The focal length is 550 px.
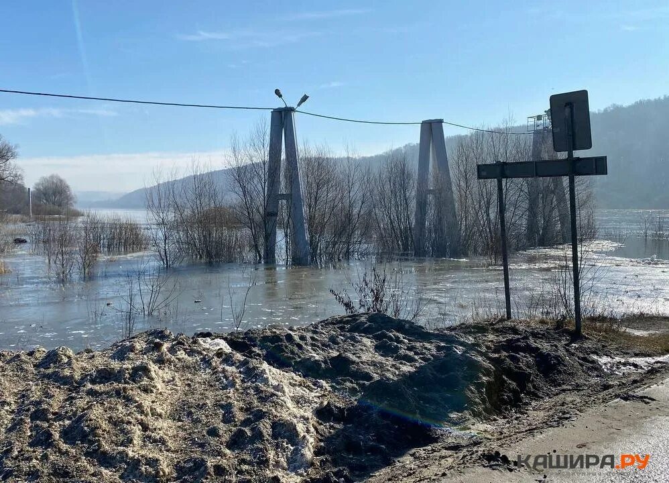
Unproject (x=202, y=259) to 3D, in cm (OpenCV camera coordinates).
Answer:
(-621, 84, 2597)

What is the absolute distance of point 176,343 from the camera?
5766mm

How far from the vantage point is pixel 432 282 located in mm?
18031

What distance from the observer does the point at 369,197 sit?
28.7 meters

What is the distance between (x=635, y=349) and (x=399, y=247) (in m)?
21.6

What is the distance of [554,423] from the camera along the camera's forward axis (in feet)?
16.7

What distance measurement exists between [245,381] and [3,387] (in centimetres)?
210

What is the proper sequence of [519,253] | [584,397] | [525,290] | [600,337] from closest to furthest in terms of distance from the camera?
1. [584,397]
2. [600,337]
3. [525,290]
4. [519,253]

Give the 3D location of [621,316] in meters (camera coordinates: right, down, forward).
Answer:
(5.38, 1.41, 10.33)

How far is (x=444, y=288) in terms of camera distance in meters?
16.4

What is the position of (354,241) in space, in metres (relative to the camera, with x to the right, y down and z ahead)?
(0.98, 0.02, 27.33)

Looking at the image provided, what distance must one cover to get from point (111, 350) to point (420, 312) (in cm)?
734

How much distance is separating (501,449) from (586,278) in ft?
46.3

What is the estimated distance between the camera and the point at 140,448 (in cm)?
404

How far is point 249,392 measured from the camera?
488 centimetres

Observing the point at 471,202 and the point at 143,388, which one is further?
the point at 471,202

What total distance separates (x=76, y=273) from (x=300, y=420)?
18707mm

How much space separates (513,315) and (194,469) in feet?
26.4

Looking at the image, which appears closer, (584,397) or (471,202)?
(584,397)

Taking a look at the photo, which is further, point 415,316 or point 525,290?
point 525,290

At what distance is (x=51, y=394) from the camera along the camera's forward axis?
183 inches

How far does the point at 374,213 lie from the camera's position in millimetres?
28781

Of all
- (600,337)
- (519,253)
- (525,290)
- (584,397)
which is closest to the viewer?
(584,397)
